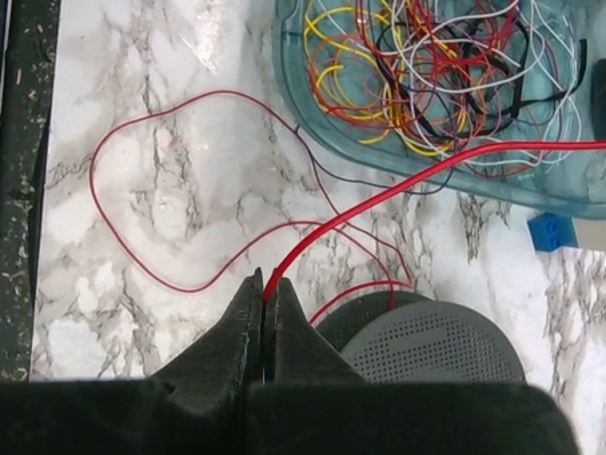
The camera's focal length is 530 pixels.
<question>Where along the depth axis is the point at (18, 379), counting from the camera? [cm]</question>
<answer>About 37.8 centimeters.</answer>
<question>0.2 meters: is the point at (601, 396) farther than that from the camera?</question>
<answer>Yes.</answer>
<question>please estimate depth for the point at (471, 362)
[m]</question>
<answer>About 0.430 meters.</answer>
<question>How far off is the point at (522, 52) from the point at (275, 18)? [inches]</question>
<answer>About 11.0 inches.</answer>
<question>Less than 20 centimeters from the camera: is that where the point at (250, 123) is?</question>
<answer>No.</answer>
